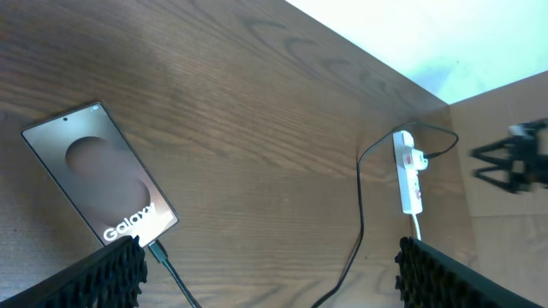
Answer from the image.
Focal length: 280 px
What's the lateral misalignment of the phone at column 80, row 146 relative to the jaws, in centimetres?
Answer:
left 20.3 centimetres
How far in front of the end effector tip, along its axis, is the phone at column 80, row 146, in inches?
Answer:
7.5 inches
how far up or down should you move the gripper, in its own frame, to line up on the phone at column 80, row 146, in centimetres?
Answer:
down 4.7 centimetres
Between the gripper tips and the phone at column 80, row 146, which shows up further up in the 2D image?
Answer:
the phone at column 80, row 146
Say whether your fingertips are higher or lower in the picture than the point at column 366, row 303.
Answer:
higher
